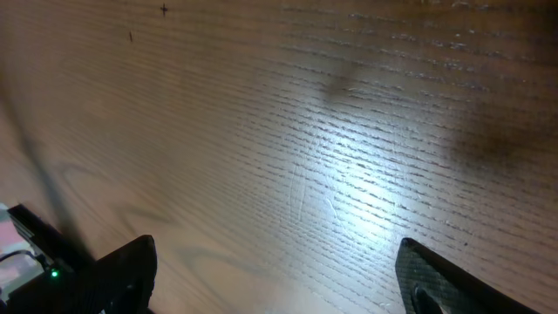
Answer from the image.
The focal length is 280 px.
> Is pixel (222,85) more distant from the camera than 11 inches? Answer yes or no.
no
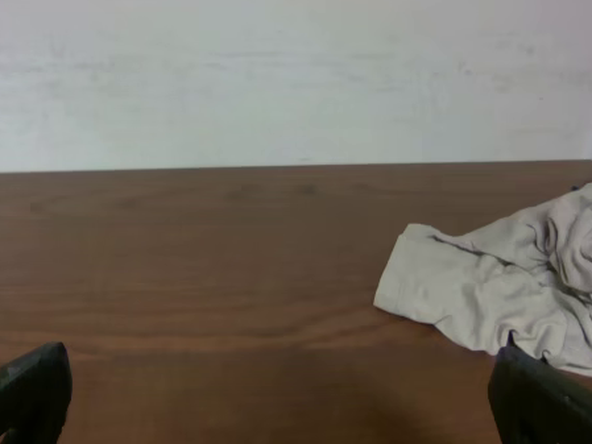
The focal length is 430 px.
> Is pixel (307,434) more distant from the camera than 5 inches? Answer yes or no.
yes
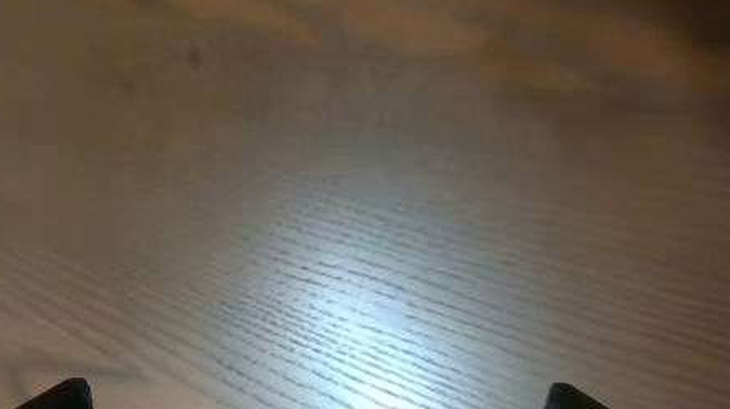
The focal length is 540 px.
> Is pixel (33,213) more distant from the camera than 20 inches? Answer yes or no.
no
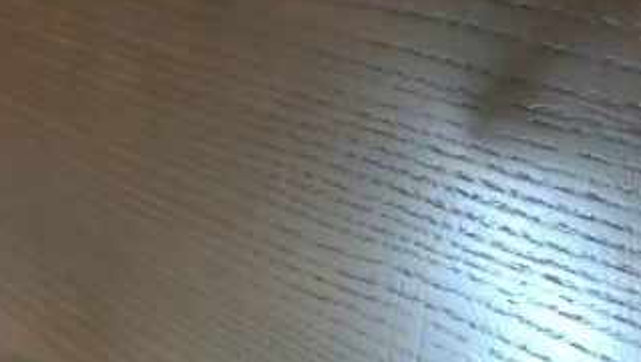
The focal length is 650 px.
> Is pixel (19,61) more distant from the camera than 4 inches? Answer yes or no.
yes
